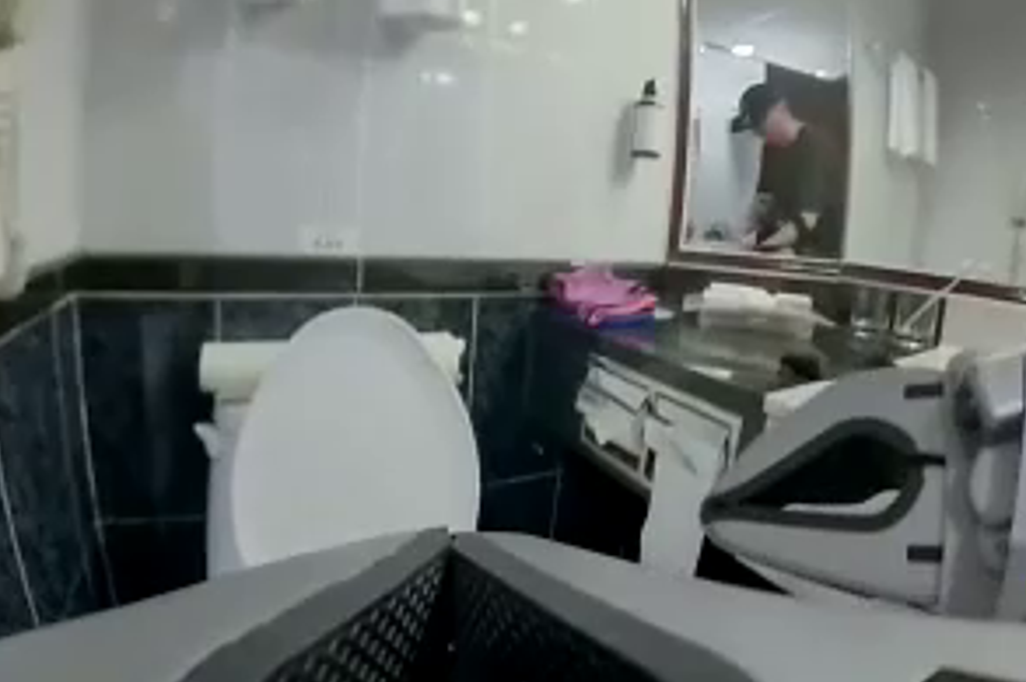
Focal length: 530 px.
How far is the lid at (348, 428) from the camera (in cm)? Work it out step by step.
True size ≈ 32.3 cm
Edges: (235, 447), (463, 410)
Size in the image = √((463 − 235)² + (447 − 410)²) = 231 px
Distance from the camera = focal length × true size / size in the image = 530 × 32.3 / 231 = 74.1 cm
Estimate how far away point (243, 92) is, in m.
0.80
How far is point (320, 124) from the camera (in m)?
0.85
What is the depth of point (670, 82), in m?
1.12
